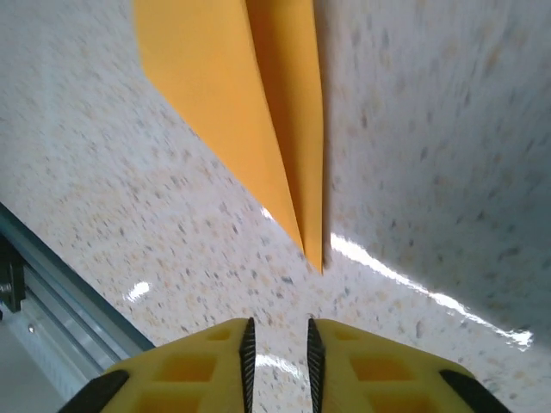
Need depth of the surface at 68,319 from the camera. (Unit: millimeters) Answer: About 291 mm from the camera.
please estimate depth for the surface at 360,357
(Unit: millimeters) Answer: 70 mm from the camera.
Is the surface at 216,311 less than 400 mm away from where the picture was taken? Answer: yes
